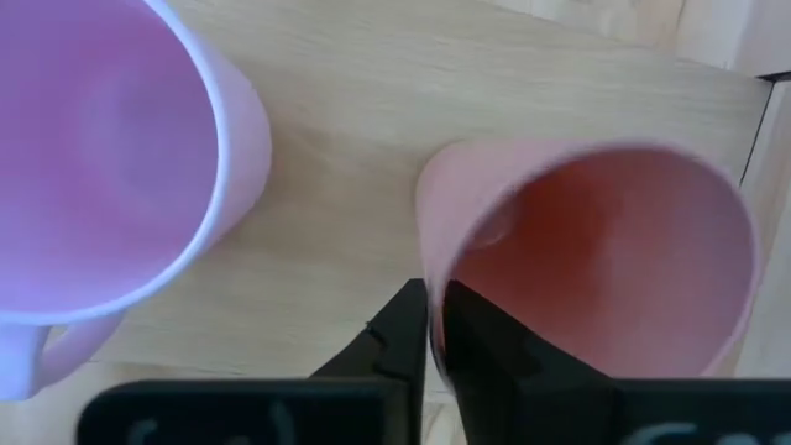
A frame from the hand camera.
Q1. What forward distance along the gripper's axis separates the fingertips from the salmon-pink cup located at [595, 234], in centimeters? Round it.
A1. Around 4 centimeters forward.

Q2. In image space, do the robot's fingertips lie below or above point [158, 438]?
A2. In the frame, the robot's fingertips are above point [158, 438].

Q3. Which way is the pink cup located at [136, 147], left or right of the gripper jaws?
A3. The pink cup located at [136, 147]? left.

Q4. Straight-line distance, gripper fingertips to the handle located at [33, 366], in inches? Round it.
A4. It measures 4 inches.

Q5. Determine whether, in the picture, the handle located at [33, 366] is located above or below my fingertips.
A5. The handle located at [33, 366] appears below the fingertips in the picture.

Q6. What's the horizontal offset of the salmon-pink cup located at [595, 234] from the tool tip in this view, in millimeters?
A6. It comes to 61 millimeters to the right.

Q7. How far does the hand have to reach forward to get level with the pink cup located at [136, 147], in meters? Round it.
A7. About 0.07 meters.

